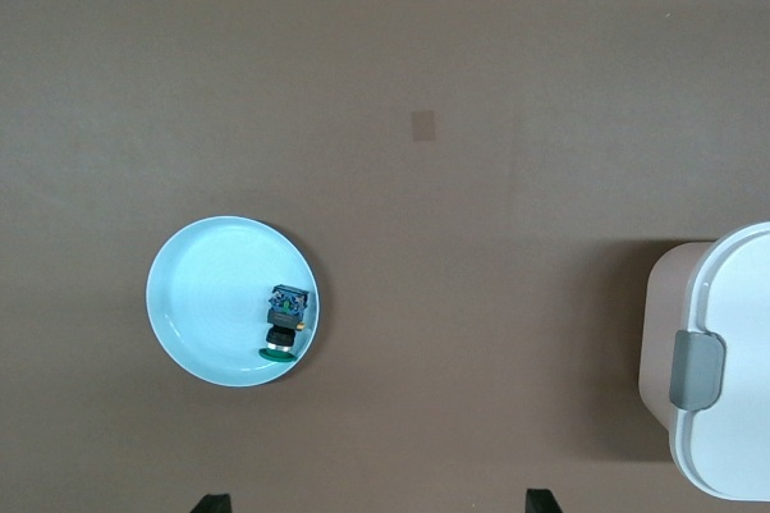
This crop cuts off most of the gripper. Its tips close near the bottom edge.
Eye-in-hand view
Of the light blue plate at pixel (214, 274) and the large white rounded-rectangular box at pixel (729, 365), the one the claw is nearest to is the large white rounded-rectangular box.
